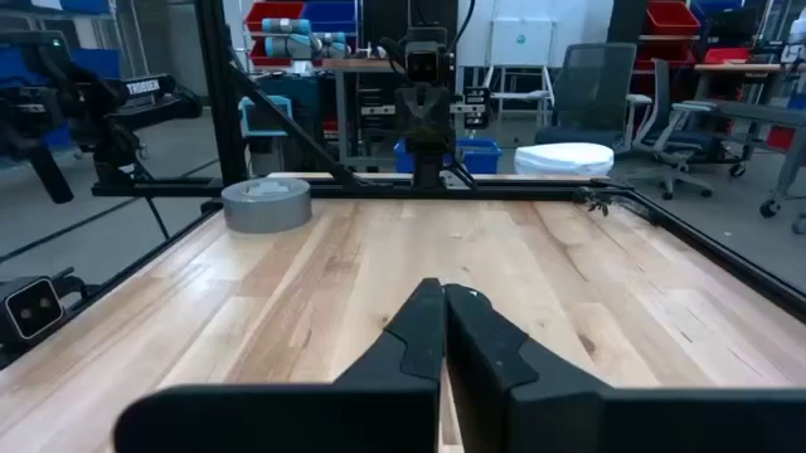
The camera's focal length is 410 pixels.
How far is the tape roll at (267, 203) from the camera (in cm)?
60.3
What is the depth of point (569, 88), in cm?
290.6
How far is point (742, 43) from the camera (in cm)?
360.4
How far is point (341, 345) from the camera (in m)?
0.36
